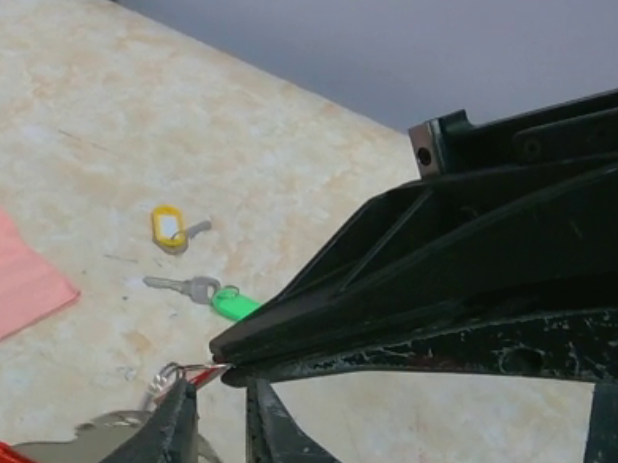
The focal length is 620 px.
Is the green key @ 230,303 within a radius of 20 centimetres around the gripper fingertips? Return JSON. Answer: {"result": false}
